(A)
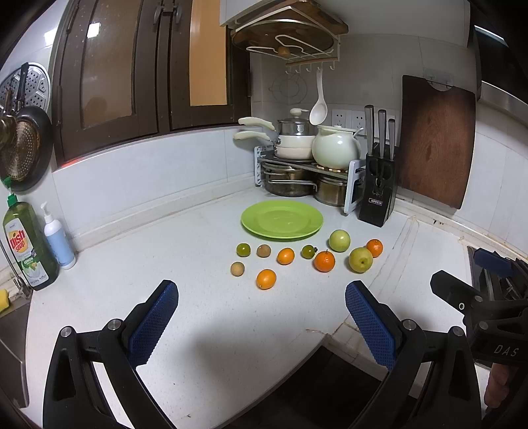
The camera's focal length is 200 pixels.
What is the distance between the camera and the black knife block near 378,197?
50.6 cm.
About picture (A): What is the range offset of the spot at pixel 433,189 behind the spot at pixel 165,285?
37.7 cm.
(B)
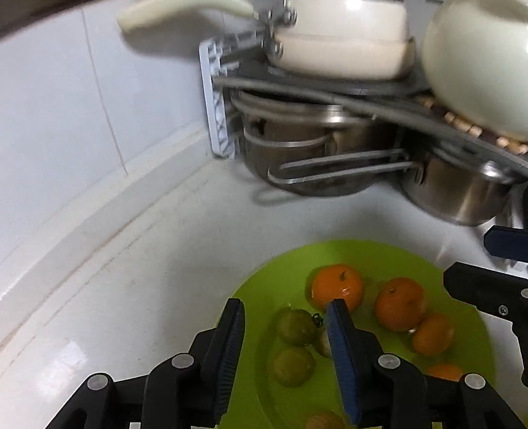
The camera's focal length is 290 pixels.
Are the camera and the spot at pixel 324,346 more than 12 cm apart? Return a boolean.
True
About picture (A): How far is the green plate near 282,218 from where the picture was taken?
57.0 cm.
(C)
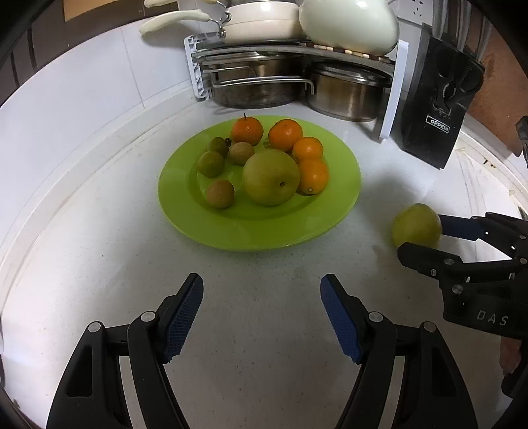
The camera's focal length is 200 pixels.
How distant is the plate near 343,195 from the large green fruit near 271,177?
7.2 cm.
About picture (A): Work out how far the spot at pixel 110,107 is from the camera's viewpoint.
42.2 cm.
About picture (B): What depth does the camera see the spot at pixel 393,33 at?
22.4 cm.
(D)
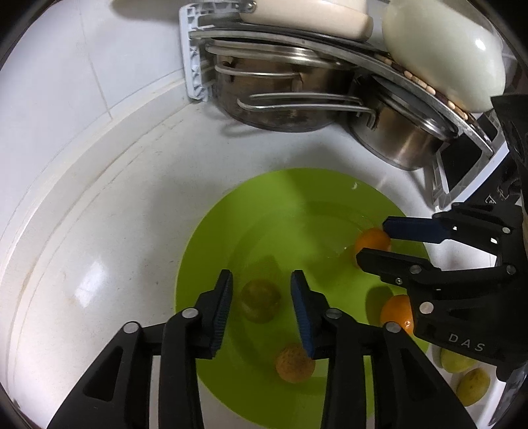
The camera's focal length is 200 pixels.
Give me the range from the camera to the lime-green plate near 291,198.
17.7 cm.
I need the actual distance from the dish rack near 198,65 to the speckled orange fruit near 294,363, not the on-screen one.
34.1 cm.
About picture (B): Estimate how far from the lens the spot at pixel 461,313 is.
19.3 cm.
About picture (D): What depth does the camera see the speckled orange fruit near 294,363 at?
10.1 cm.
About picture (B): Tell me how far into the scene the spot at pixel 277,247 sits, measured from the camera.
28.7 cm.
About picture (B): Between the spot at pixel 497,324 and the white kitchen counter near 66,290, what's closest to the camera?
The spot at pixel 497,324.
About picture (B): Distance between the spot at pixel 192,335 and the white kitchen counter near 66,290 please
16.1 cm.
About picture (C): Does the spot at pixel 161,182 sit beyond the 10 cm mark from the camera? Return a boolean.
True
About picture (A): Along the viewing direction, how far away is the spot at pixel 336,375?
21.4 cm.
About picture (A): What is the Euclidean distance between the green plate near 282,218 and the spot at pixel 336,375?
42.5 cm.
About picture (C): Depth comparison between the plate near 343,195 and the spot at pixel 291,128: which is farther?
The spot at pixel 291,128.
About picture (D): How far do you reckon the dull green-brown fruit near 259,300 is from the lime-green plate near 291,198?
9.3 cm.
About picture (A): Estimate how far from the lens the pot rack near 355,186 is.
57.4 cm.
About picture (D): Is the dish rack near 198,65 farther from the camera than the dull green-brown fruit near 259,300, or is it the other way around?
The dish rack.
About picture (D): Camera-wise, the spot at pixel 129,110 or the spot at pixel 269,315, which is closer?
The spot at pixel 269,315.
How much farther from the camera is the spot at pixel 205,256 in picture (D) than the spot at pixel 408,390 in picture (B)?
8.5 cm.
